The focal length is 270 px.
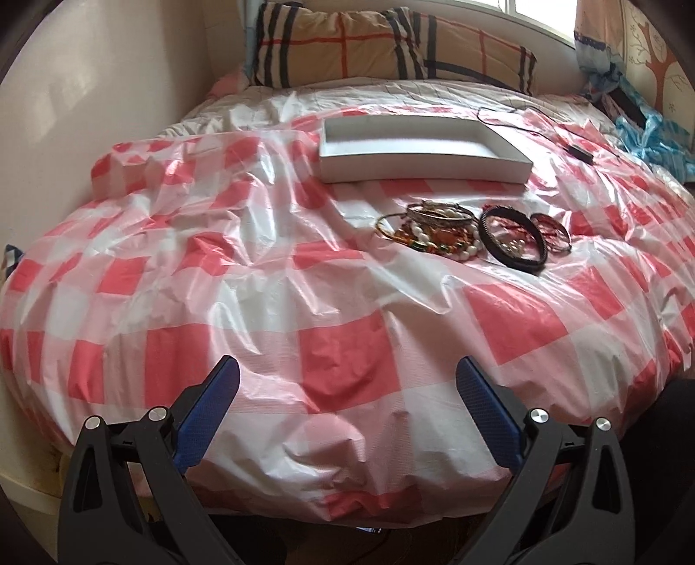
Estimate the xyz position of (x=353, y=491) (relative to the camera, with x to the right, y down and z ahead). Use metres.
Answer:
(0.004, 0.110, 0.110)

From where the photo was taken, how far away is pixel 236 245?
22.3 centimetres

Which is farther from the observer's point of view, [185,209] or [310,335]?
[185,209]

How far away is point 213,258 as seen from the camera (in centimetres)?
20.0

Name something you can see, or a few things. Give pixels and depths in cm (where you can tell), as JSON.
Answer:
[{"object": "black braided bangle", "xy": [513, 239]}, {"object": "open white box", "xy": [424, 163], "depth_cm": 28.2}]

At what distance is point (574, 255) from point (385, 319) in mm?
219

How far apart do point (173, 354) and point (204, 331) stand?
2.7 centimetres

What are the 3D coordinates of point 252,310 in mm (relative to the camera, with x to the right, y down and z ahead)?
(-61, 18, 169)

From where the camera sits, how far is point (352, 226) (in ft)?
0.81

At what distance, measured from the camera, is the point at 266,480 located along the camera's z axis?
0.348 ft

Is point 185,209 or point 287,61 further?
point 287,61

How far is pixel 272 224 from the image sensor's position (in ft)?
0.83

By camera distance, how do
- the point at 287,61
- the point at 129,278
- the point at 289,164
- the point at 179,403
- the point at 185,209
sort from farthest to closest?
the point at 287,61 > the point at 289,164 > the point at 185,209 > the point at 129,278 > the point at 179,403

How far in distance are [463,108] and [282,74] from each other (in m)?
0.63

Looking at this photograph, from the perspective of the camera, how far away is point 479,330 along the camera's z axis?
0.438 feet

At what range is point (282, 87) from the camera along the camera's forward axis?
764mm

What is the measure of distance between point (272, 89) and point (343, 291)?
3.139ft

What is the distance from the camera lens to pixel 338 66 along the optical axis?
27.93 inches
